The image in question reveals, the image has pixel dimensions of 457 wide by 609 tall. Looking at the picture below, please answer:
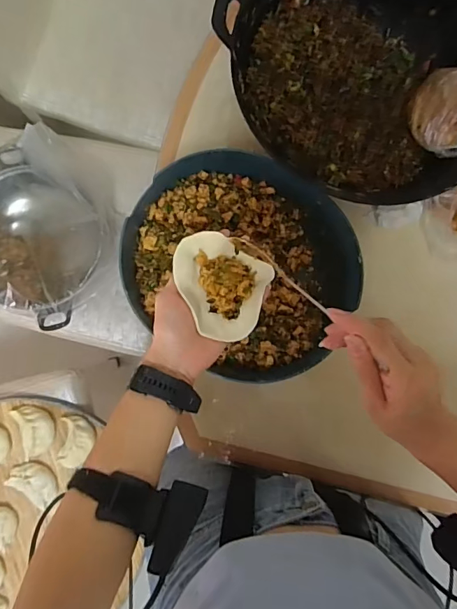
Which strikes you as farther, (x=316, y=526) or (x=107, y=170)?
(x=107, y=170)

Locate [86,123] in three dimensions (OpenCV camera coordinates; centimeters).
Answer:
(-31.1, -40.1, 96.5)

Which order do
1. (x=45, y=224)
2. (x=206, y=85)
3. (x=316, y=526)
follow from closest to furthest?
(x=316, y=526), (x=206, y=85), (x=45, y=224)

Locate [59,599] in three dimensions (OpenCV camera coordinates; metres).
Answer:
(-0.113, 0.196, 0.314)

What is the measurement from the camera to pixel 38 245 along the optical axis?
88.9cm

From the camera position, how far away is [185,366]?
436 mm

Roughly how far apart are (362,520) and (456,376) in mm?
310

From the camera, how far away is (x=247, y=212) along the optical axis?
56.6 cm

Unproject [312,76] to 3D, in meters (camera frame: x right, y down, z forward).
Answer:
(0.115, -0.312, 0.580)

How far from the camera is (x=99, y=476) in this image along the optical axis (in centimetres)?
37.2

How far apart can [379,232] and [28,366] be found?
1184 mm

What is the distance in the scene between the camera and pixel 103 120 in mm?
963

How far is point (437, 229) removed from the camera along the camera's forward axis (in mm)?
623

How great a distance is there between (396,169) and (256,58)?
0.23 meters

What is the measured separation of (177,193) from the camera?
57.1 centimetres

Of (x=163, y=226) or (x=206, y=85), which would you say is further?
(x=206, y=85)

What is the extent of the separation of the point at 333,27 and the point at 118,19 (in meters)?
0.58

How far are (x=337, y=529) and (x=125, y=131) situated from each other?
0.86 meters

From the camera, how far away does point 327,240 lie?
0.59 metres

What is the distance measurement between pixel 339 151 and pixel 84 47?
68.9cm

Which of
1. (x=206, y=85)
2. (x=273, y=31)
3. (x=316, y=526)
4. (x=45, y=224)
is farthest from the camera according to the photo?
(x=45, y=224)

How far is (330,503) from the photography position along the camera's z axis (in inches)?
19.44
